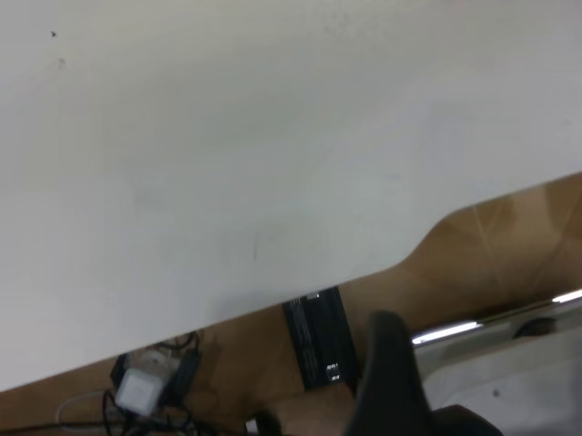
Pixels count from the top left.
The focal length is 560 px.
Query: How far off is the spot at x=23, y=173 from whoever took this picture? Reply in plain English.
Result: The spot at x=23, y=173 sits 15.6 inches from the camera.
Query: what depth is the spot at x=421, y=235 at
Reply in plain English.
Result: In this image, the depth of the spot at x=421, y=235 is roughly 15.4 inches.
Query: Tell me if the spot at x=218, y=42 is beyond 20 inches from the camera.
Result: No.
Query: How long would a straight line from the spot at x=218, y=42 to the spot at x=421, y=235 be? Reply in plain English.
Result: The distance separating the spot at x=218, y=42 and the spot at x=421, y=235 is roughly 7.9 inches.
